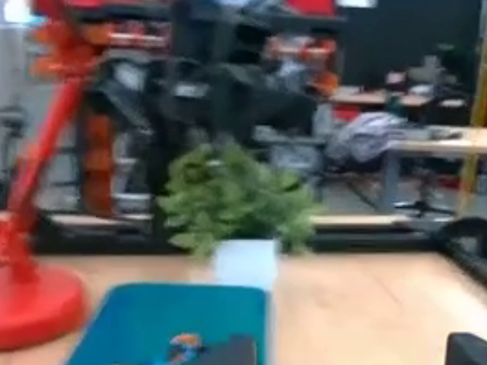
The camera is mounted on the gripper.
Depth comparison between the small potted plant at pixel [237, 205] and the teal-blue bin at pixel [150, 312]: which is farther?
the small potted plant
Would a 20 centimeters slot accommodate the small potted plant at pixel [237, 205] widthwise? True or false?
true
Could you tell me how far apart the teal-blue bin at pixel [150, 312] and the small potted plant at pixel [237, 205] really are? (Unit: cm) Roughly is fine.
14 centimeters
